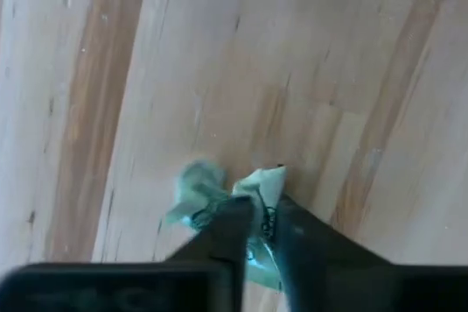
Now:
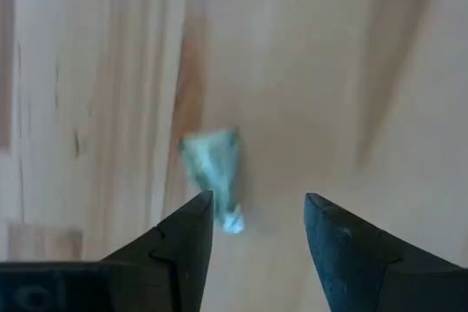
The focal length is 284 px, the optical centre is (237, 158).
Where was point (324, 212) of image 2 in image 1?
on the gripper
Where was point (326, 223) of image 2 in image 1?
on the gripper
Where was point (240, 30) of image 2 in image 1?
[419, 194]
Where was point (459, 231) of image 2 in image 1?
out of view
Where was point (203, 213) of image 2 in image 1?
on the gripper
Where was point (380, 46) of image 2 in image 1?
out of view
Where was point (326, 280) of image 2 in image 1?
on the gripper
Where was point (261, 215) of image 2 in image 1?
out of view
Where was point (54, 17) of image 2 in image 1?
[167, 146]
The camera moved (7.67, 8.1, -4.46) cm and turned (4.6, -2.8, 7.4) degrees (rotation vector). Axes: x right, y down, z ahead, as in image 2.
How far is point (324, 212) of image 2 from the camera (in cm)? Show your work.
Match in image 1: it moves with the camera, so can't triangulate
Estimated depth ≈ 8.9 cm
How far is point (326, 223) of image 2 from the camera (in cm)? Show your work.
Match in image 1: it moves with the camera, so can't triangulate
Estimated depth ≈ 8.6 cm
